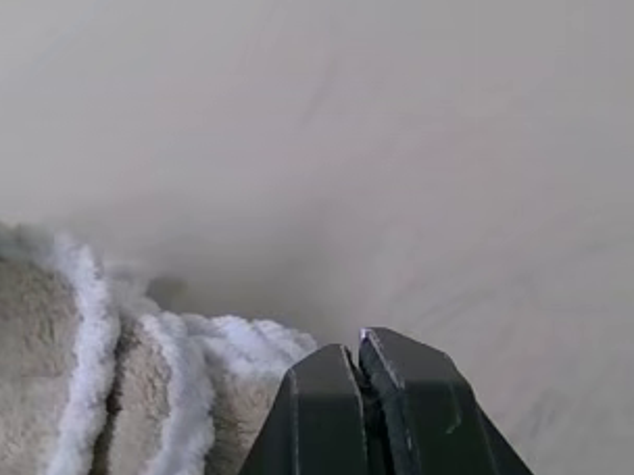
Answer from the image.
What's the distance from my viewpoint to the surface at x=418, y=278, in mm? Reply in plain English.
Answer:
The camera sees the surface at x=418, y=278 at a depth of 225 millimetres.
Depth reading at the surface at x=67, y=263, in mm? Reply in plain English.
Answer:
The camera depth at the surface at x=67, y=263 is 162 millimetres.
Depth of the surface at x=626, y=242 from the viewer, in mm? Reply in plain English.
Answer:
The range from the camera to the surface at x=626, y=242 is 216 millimetres.
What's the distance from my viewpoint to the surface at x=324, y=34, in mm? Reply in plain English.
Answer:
The range from the camera to the surface at x=324, y=34 is 320 millimetres.
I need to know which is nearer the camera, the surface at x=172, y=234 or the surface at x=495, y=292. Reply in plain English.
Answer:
Checking the surface at x=172, y=234 against the surface at x=495, y=292, the one with less depth is the surface at x=495, y=292.
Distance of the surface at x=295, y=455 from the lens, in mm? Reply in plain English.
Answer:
In this image, the depth of the surface at x=295, y=455 is roughly 68 millimetres.
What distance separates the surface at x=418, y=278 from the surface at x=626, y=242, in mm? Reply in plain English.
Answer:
distance from the surface at x=418, y=278 to the surface at x=626, y=242 is roughly 54 millimetres
